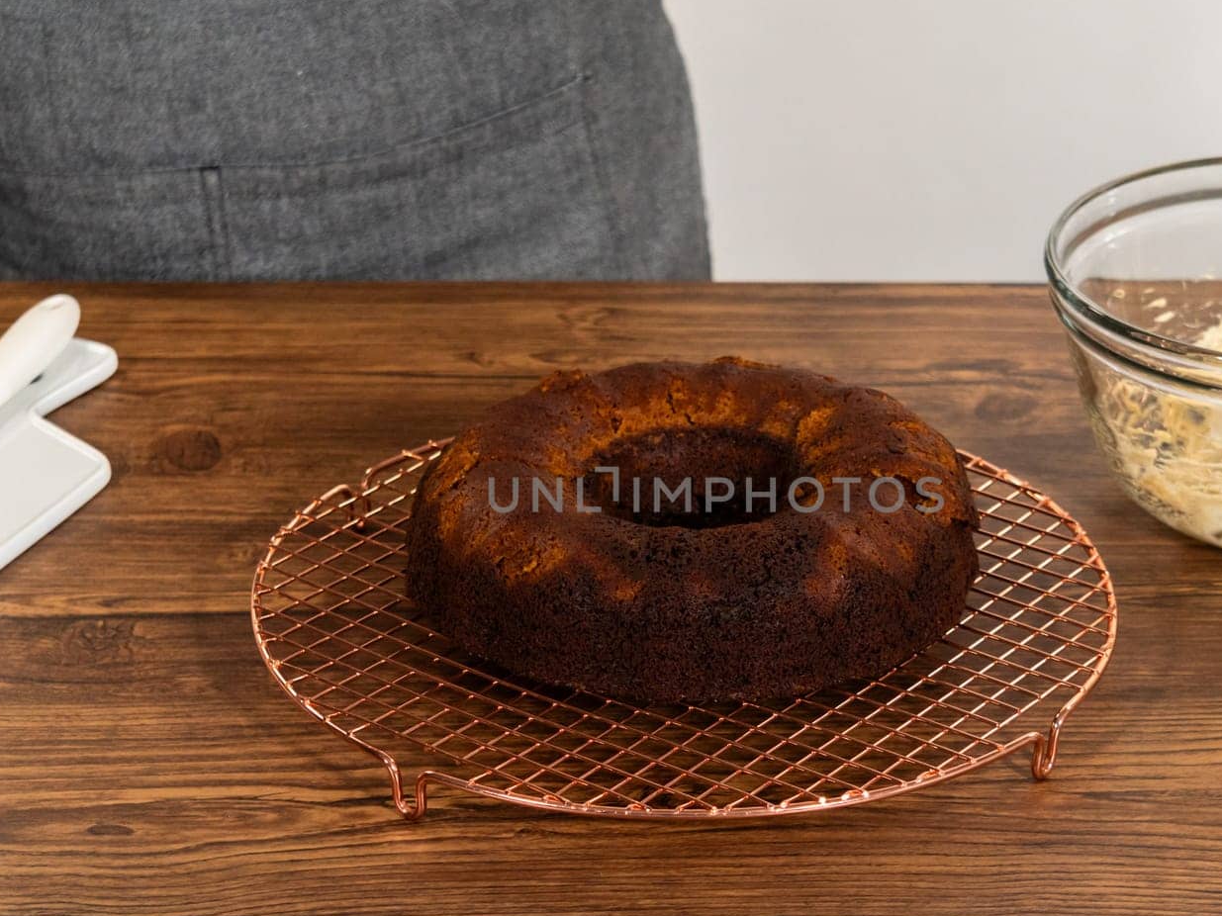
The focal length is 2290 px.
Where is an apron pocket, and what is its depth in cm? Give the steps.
Pixel: (434, 207)
Endpoints: (222, 229), (602, 187)
Apparent size = sqrt((602 - 222)**2 + (229 - 187)**2) = 382 px
Actual size ~ 21.7 cm
Depth = focal length * actual size / apparent size = 2290 * 21.7 / 382 = 130.1 cm
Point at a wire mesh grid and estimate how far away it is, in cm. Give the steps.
Pixel: (677, 751)
Endpoints: (271, 669), (1094, 682)
Apparent size = sqrt((1094 - 271)**2 + (682 - 669)**2) = 823 px
Actual size ~ 31.3 cm
Depth = focal length * actual size / apparent size = 2290 * 31.3 / 823 = 87.1 cm
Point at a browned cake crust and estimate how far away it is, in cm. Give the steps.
Pixel: (693, 563)
Endpoints: (412, 539), (973, 529)
Apparent size = sqrt((973 - 412)**2 + (539 - 529)**2) = 561 px
Actual size ~ 21.3 cm
Depth = focal length * actual size / apparent size = 2290 * 21.3 / 561 = 86.9 cm
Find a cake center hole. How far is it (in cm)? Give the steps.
Pixel: (694, 477)
Endpoints: (586, 482), (799, 472)
Apparent size = sqrt((799 - 586)**2 + (482 - 472)**2) = 213 px
Actual size ~ 8.9 cm
Depth = focal length * actual size / apparent size = 2290 * 8.9 / 213 = 95.7 cm
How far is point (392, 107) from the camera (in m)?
1.260
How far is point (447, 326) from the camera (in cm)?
117.1
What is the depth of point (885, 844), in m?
0.815
